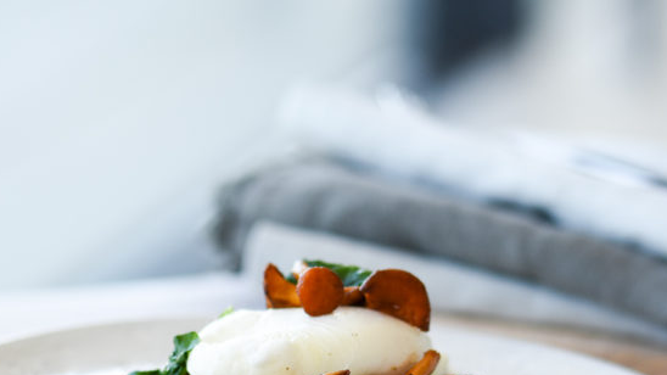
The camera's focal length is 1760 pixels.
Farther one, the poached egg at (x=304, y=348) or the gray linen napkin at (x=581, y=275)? I think the gray linen napkin.
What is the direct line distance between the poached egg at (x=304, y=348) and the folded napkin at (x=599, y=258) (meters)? I get 0.245 m.
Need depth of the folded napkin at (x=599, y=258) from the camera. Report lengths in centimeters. About 76.6 cm from the camera.
